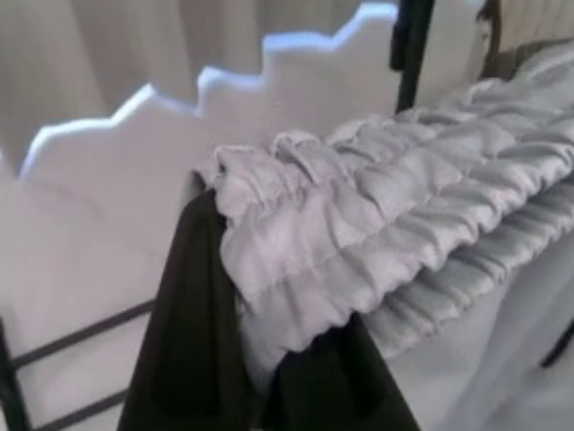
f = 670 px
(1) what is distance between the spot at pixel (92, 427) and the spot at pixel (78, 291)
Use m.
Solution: 0.3
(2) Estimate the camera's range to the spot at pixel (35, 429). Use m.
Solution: 1.0
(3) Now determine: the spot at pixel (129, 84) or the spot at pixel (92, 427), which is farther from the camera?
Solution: spot at pixel (129, 84)
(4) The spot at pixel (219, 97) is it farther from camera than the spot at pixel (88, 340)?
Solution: Yes
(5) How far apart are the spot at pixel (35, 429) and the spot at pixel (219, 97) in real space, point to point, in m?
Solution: 0.8
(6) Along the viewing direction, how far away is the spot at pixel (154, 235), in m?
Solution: 1.3
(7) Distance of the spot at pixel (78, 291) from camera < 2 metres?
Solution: Yes
